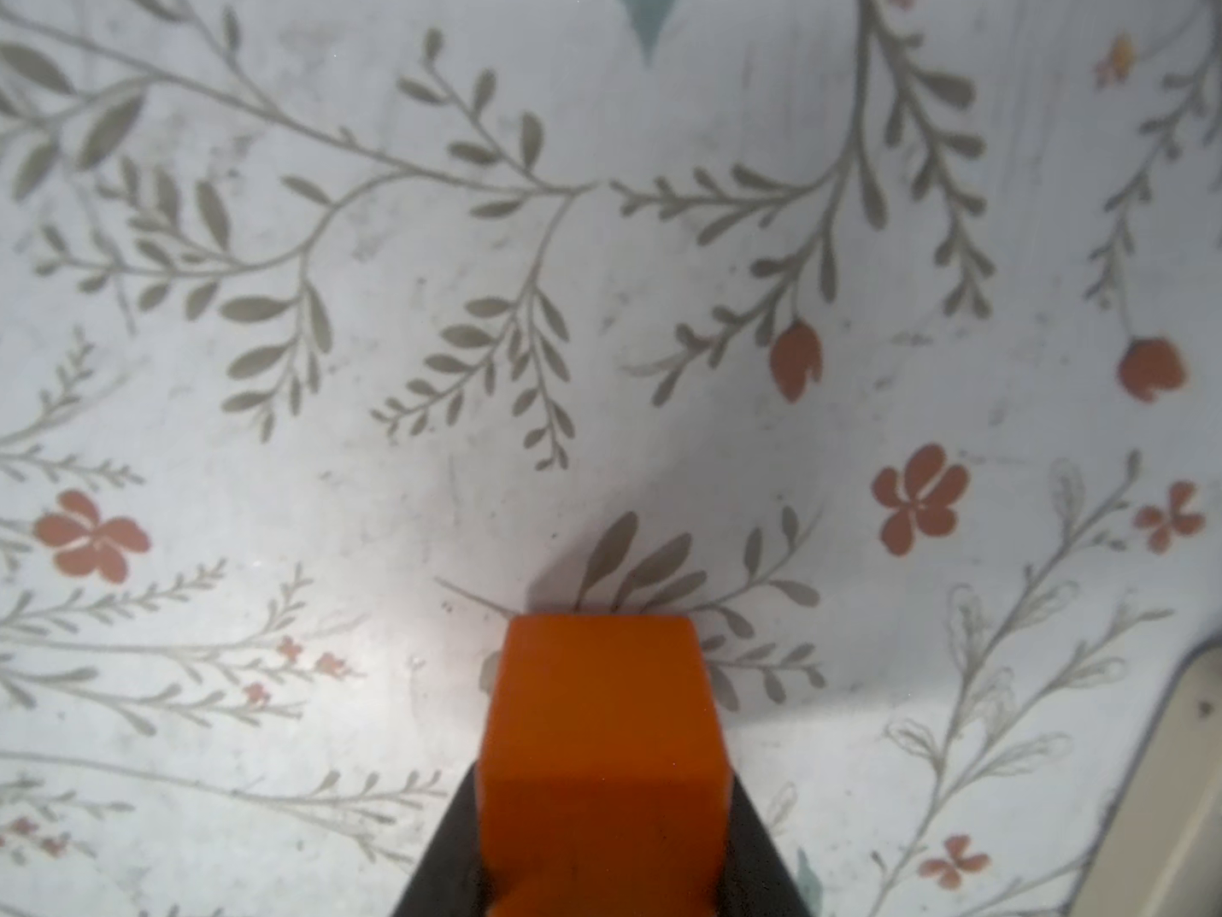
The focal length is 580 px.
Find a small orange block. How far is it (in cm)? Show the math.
Position in the image: (601, 757)
Endpoints: (478, 803), (729, 803)
Size in pixels = 729 - 478 = 251 px
True size: about 3.1 cm
Depth = focal length * true size / size in pixels = 580 * 3.1 / 251 = 7.2 cm
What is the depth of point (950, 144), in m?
0.079
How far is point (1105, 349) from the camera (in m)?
0.089
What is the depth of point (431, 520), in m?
0.089
